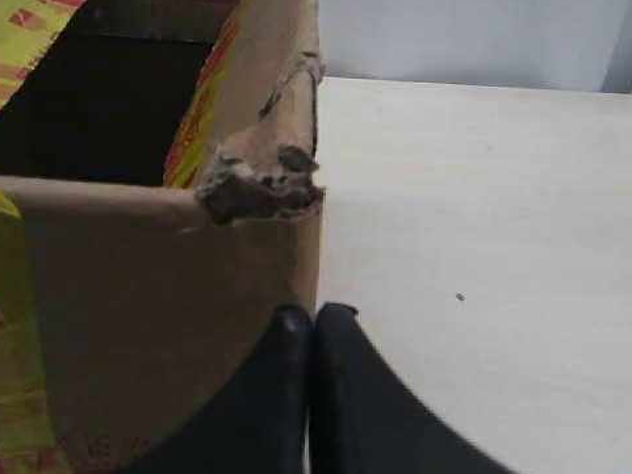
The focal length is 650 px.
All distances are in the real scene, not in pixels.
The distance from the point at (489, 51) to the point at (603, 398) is 41.6 centimetres.
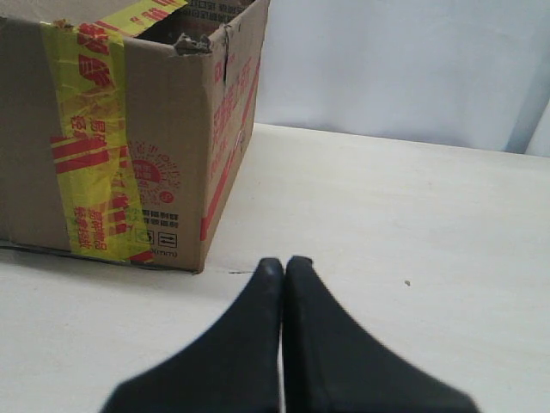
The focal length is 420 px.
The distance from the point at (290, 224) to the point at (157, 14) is 27.1 centimetres.
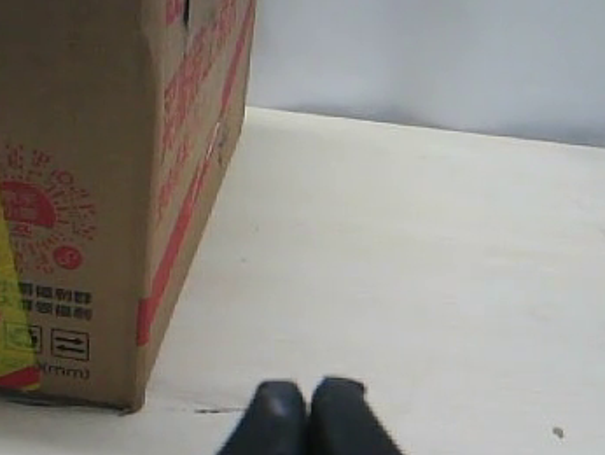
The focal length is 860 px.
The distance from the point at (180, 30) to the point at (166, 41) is 2.6 centimetres.
